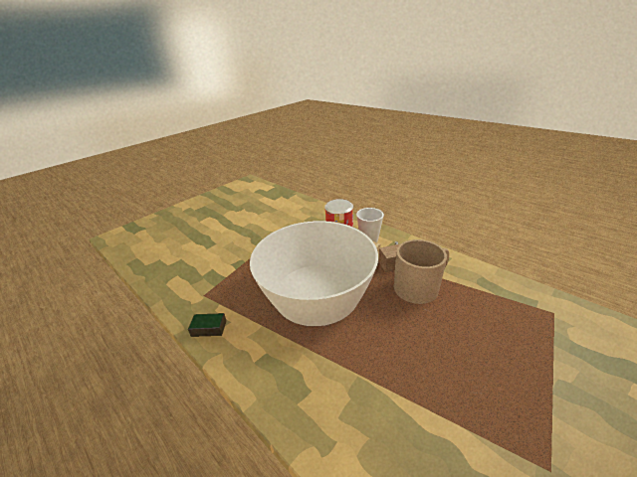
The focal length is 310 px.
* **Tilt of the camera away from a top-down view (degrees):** 56
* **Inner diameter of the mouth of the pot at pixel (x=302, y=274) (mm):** 237
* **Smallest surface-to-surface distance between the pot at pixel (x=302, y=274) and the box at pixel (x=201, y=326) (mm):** 86
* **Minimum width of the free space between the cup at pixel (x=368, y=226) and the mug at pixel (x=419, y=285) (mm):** 121
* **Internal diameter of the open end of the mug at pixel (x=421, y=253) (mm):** 84
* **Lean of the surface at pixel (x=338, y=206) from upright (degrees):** 89
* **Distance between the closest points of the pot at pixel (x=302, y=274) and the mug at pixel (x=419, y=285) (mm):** 40
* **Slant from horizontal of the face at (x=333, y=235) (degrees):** 74
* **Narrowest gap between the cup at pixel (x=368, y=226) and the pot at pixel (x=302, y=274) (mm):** 79
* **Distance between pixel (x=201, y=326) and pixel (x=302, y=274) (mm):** 237
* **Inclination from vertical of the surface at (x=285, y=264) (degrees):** 20
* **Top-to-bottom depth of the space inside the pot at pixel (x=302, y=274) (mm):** 100
